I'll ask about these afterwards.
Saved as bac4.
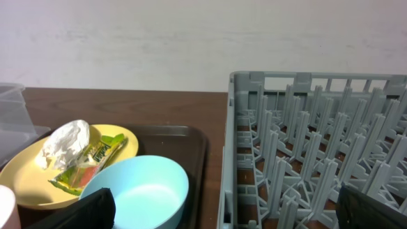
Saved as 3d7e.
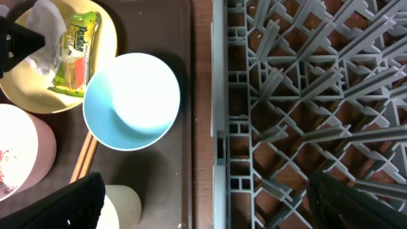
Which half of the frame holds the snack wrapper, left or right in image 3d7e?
left

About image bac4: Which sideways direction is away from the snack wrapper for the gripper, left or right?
right

